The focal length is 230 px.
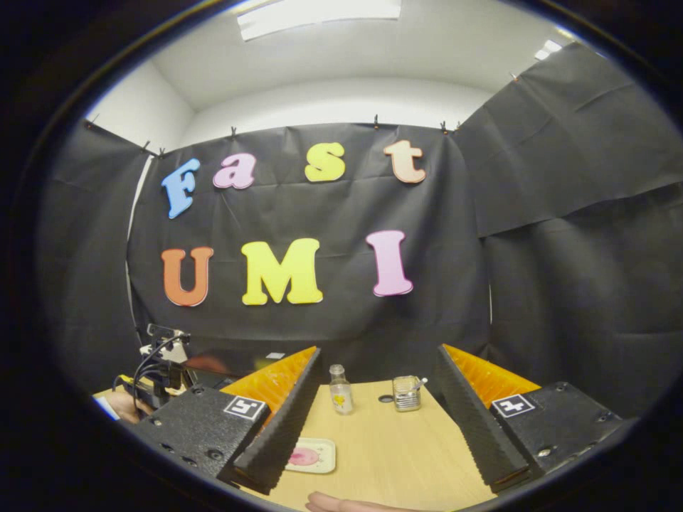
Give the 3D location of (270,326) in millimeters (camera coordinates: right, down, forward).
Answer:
(-307, 330, 902)

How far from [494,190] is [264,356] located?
130.6cm

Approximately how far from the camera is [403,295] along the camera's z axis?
932mm

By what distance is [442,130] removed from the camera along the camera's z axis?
3.510 ft

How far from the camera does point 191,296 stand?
0.913 meters

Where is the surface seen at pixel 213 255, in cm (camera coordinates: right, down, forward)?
(-60.4, -0.5, 95.6)

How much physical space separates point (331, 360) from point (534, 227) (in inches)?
39.68

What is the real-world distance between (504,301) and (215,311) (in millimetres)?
1266

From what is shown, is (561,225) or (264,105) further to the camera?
(264,105)

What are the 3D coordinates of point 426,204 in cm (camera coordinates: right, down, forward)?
(37.8, -26.8, 96.4)

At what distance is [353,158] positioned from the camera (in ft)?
3.445

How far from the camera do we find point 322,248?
970 mm

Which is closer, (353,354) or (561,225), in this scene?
(561,225)

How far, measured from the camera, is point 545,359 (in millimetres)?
490

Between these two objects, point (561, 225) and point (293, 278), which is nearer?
point (561, 225)

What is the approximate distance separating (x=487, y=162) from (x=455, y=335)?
92.3 cm

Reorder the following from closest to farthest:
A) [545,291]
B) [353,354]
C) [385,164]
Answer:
[545,291] < [353,354] < [385,164]

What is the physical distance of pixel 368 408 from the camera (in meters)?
0.562

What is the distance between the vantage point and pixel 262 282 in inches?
37.04

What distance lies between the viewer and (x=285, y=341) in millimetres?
887

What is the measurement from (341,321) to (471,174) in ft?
3.350

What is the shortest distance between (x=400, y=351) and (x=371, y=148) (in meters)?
1.115

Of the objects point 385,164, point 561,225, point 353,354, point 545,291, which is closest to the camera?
point 561,225
